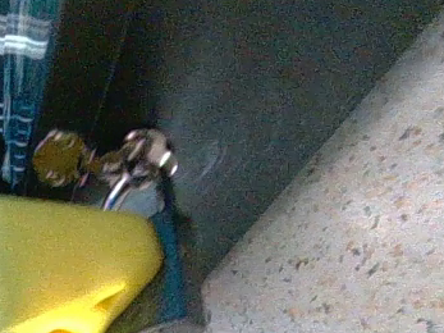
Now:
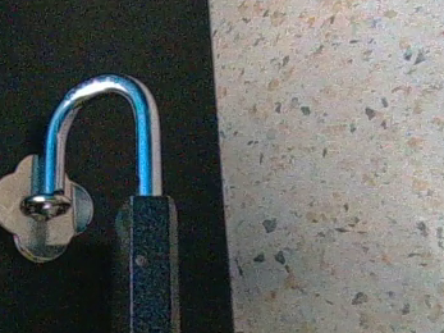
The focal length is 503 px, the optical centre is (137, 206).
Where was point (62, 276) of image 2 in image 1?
out of view
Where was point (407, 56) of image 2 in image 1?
out of view
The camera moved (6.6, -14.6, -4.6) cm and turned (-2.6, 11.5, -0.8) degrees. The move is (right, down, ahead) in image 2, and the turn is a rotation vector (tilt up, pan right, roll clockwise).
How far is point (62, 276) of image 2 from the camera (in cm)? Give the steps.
In image 1: out of view, so can't triangulate
Depth ≈ 10.9 cm
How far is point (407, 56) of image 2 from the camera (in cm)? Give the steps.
In image 1: out of view, so can't triangulate
Depth ≈ 10.1 cm
